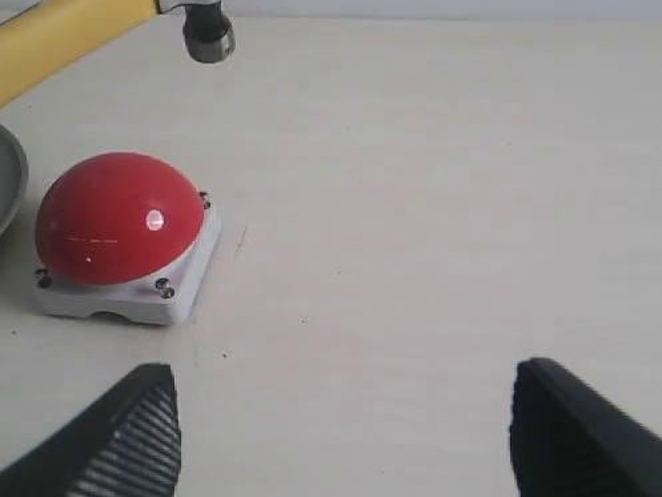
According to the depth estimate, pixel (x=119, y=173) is thirty-six centimetres from the camera.
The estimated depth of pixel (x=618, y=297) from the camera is thirty-eight centimetres.
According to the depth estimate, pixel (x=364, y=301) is thirty-eight centimetres from the camera.
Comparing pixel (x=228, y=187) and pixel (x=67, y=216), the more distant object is pixel (x=228, y=187).
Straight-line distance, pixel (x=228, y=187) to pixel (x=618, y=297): twenty-six centimetres.
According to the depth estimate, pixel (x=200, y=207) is thirty-eight centimetres from the camera.
